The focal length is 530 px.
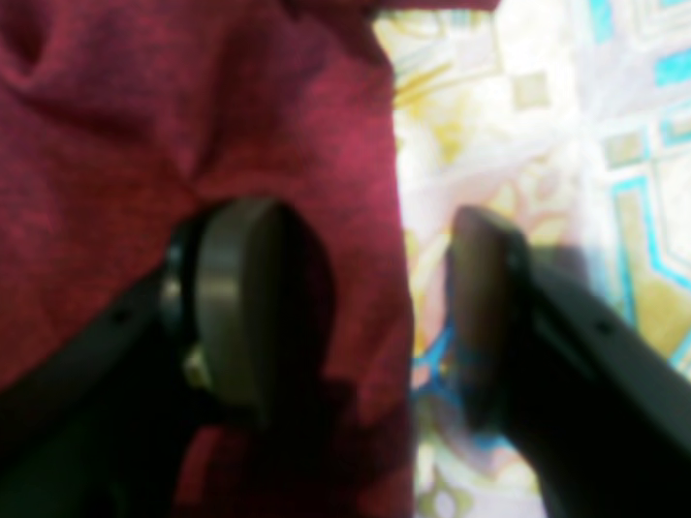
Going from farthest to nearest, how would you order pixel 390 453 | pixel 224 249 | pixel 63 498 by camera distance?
pixel 390 453, pixel 224 249, pixel 63 498

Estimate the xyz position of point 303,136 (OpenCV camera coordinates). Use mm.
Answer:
(-9, -26, 112)

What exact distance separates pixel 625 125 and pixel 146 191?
0.330 ft

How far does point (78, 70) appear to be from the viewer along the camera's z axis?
113 millimetres

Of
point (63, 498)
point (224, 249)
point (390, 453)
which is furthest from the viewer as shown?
point (390, 453)

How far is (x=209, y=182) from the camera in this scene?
116 mm

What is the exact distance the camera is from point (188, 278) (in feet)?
0.281

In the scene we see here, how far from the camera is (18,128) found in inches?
4.68

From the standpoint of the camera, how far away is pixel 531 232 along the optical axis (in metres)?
0.108

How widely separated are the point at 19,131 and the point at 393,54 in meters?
0.083

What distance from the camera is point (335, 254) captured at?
4.41 inches

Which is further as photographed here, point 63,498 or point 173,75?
point 173,75

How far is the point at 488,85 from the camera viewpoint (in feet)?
0.351

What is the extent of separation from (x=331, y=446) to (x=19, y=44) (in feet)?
0.367

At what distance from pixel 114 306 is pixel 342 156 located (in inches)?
2.07

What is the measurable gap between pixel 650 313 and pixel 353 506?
0.248 ft

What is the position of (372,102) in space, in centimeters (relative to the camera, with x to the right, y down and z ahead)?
(0.6, -3.2, 10.9)

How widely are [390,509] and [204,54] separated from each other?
4.12 inches

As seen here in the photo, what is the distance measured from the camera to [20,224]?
12.1 centimetres

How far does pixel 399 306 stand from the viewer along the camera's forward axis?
4.39 inches

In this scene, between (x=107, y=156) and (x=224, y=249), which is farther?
(x=107, y=156)

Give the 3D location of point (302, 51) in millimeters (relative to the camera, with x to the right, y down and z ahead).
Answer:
(-9, -42, 110)

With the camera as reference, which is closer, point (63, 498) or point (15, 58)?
point (63, 498)
